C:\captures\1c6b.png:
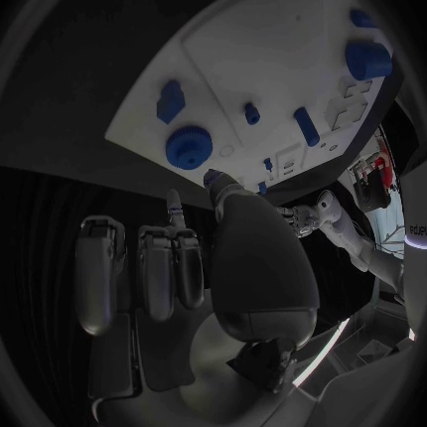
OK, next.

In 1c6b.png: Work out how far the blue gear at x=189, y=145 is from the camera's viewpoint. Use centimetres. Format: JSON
{"answer_cm": 15.1}
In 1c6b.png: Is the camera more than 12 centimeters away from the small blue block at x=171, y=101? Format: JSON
{"answer": false}
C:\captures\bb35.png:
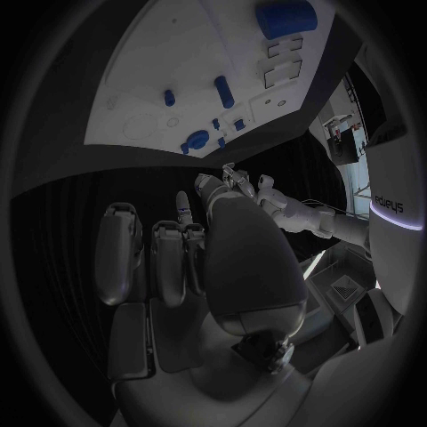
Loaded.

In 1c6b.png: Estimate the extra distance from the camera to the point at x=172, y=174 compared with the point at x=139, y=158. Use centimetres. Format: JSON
{"answer_cm": 5.7}
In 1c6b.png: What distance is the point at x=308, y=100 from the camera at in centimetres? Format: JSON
{"answer_cm": 11.3}
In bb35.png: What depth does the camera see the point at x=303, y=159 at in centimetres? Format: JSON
{"answer_cm": 105.6}
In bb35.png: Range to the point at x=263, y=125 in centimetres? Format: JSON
{"answer_cm": 34.7}
